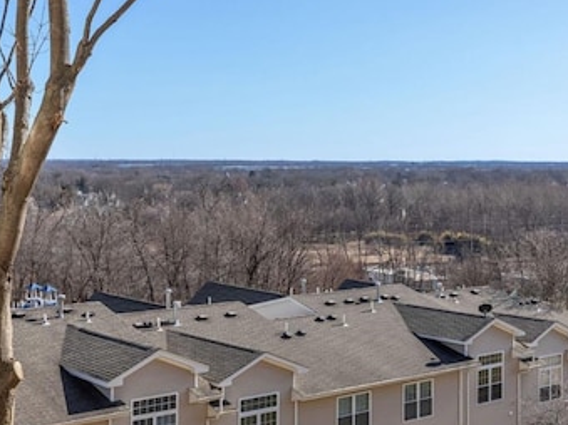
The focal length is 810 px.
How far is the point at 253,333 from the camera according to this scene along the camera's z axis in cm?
2187

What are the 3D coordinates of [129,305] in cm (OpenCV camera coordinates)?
(-528, 319, 2787)

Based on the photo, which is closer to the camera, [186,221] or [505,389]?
[505,389]

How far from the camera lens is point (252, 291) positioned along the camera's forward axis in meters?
27.7

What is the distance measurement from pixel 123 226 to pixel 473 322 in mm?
31220

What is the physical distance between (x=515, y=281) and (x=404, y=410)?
3516 centimetres

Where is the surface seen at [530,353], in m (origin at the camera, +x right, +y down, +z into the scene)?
(7.25, 4.17, 23.59)

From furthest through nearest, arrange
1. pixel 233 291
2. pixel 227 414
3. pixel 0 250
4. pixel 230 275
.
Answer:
1. pixel 230 275
2. pixel 233 291
3. pixel 227 414
4. pixel 0 250

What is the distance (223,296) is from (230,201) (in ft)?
112

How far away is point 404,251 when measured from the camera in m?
71.7

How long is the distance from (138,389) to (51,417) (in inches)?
77.7

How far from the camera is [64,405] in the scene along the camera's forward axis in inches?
644

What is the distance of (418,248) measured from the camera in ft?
260

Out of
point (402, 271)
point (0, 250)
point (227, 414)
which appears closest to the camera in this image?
point (0, 250)

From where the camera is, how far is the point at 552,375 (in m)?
24.5

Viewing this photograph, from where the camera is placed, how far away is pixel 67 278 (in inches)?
1849

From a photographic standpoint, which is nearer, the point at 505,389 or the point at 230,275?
the point at 505,389

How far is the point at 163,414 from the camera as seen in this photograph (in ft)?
57.5

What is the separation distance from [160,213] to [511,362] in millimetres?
38651

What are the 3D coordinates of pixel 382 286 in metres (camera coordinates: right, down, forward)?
(3.57, 2.69, 29.04)

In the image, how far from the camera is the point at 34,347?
712 inches

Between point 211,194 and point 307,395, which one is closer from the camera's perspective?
point 307,395

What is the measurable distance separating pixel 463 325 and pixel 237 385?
7.69 m
